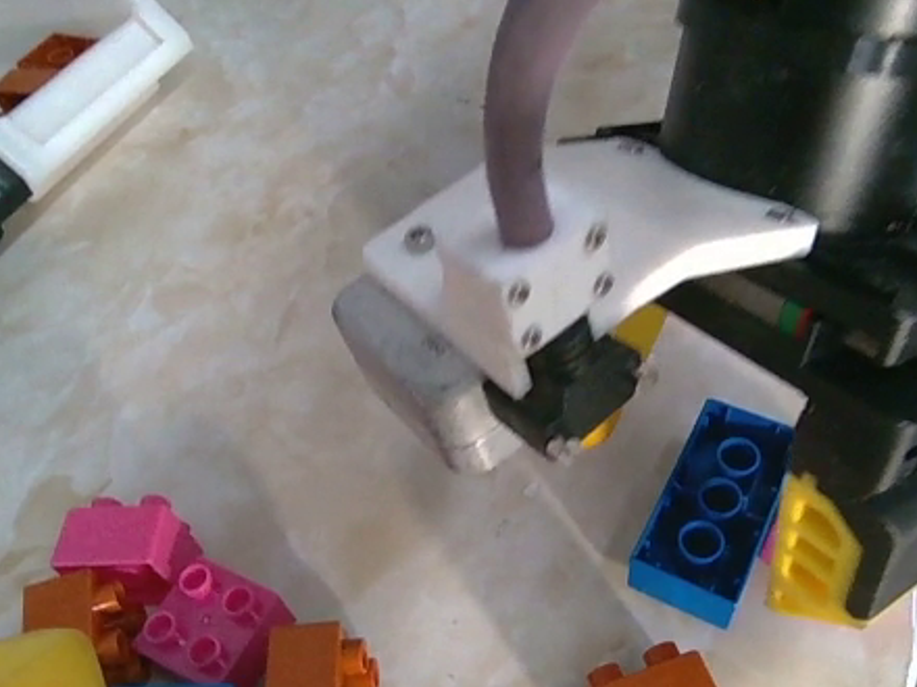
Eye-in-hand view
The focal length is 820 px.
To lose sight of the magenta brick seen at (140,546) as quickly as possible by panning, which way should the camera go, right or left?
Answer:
Right
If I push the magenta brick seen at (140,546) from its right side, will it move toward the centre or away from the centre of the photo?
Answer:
Away from the centre
